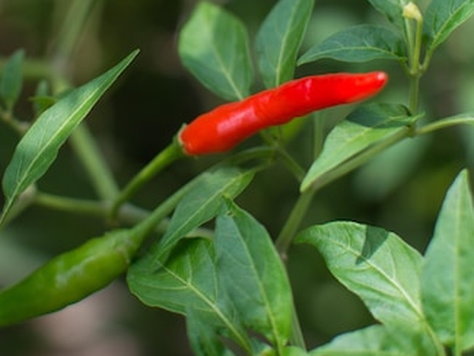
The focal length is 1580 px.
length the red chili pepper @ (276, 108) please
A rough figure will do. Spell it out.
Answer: five centimetres
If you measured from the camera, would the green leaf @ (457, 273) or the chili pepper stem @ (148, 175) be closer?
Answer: the green leaf
